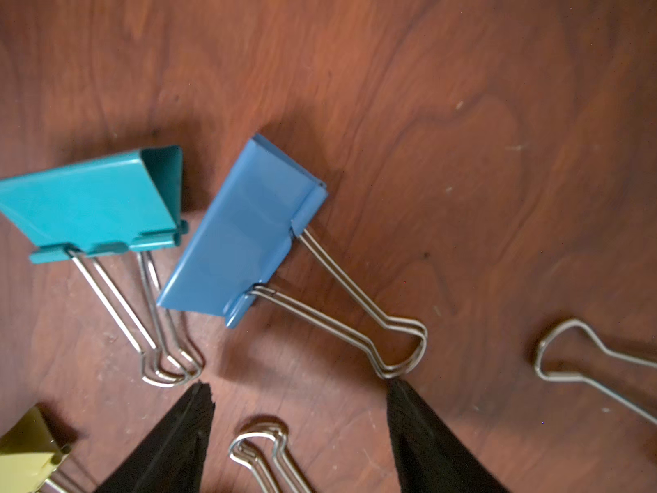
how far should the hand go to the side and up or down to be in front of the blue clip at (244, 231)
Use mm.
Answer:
Left 16 mm; up 57 mm.
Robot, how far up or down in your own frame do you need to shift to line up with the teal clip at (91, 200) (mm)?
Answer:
Up 64 mm.
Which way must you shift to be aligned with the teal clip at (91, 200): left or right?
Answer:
Left.
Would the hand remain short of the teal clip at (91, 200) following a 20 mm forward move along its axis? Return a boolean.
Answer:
False
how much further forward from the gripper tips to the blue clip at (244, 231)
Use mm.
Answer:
5 mm.
